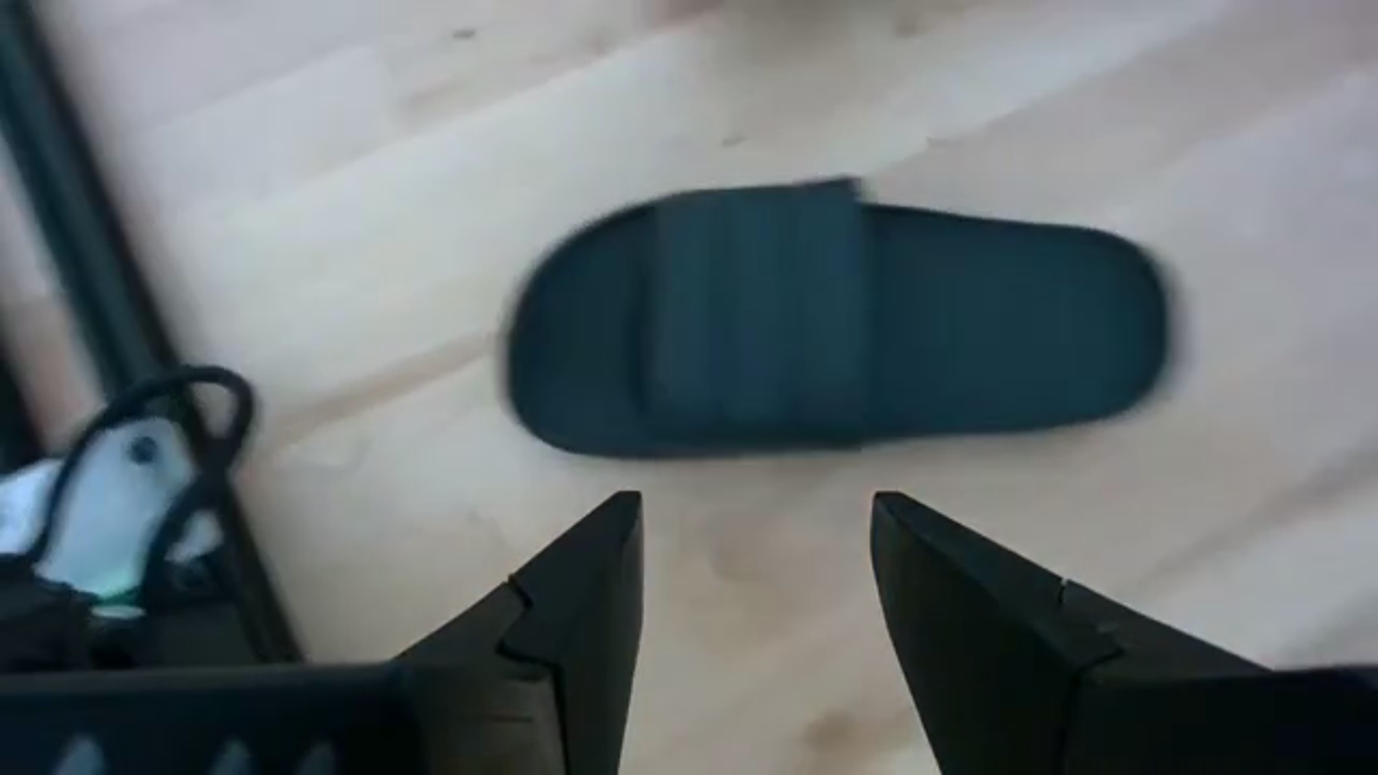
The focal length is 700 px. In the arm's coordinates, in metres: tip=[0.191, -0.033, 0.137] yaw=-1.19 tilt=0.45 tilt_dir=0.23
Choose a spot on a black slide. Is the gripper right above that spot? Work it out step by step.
Black slide: pixel (830, 319)
Where the gripper would land: (695, 484)
Error right in the picture ≈ 0.036 m
Error up in the picture ≈ 0.050 m
Picture right, in the arm's axes = (cos(yaw), sin(yaw)) = (cos(-1.19), sin(-1.19)) = (0.372, -0.928)
Picture up, in the arm's axes = (-sin(yaw), cos(yaw)) = (0.928, 0.372)
Move = error right × picture right + error up × picture up = 0.036 × (0.372, -0.928) + 0.050 × (0.928, 0.372) = (0.060, -0.015) m
Target = tip + move = (0.191, -0.033) + (0.060, -0.015) = (0.251, -0.048) m
Distance to move = √(0.060² + (-0.015)²) = 0.062 m
Lined up (within 0.02 m)? 0.062 ≥ 0.02, so no
